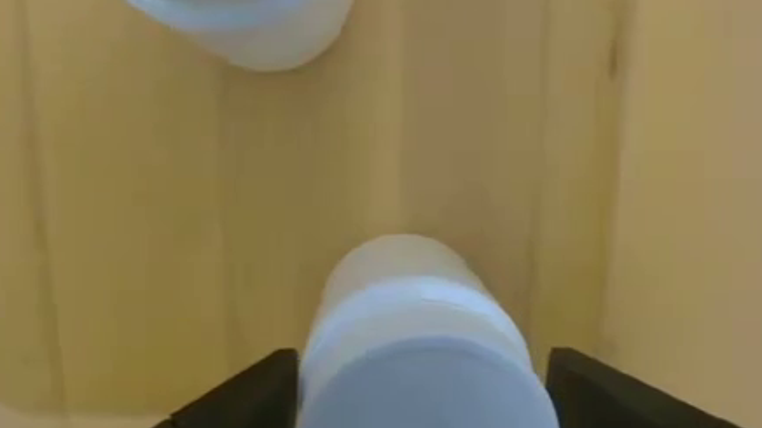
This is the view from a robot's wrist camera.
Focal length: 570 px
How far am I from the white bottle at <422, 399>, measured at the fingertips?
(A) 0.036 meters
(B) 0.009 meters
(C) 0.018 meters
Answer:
A
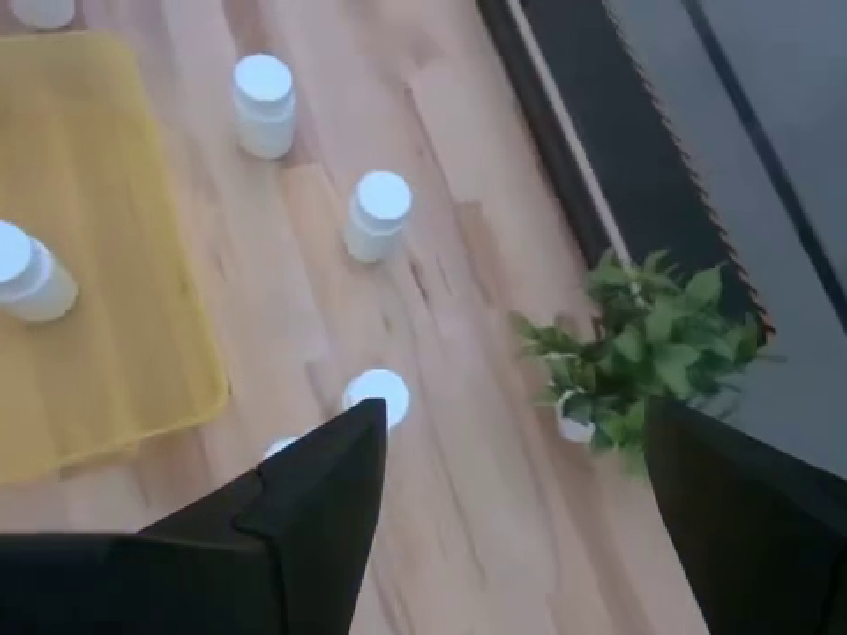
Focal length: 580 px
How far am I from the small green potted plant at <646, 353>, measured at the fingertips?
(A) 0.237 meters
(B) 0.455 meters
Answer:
A
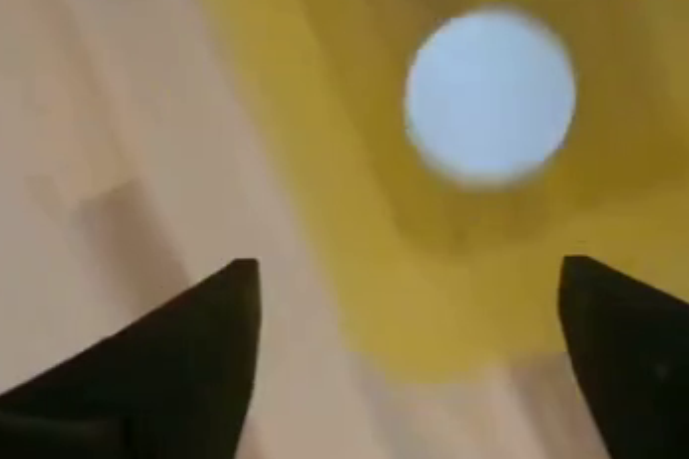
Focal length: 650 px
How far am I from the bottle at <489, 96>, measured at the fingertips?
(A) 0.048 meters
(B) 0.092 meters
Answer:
A
